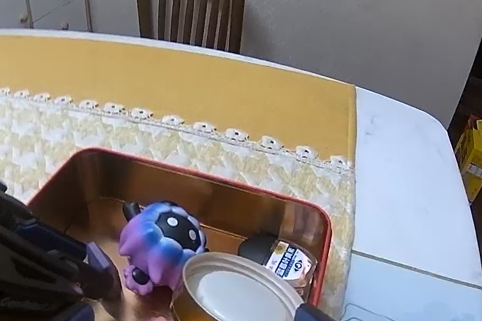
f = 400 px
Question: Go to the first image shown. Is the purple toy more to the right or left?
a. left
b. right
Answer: a

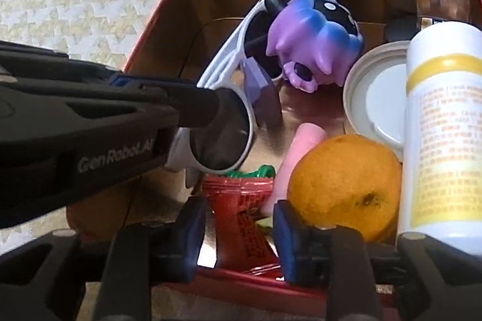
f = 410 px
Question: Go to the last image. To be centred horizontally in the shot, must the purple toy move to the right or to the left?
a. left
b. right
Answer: a

